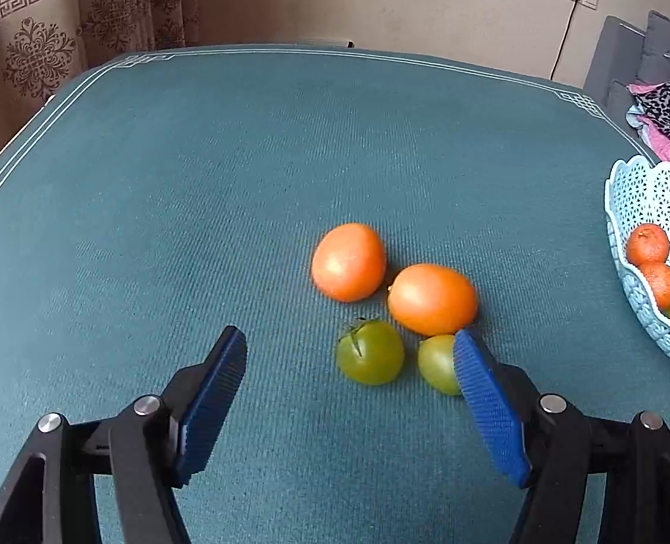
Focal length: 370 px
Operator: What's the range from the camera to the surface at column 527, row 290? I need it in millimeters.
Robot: 205
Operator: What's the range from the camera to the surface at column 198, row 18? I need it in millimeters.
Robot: 1057
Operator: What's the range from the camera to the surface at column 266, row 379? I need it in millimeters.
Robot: 164
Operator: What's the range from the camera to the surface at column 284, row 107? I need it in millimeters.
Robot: 309
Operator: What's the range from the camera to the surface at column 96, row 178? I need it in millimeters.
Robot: 233
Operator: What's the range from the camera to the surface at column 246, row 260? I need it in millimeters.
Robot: 204
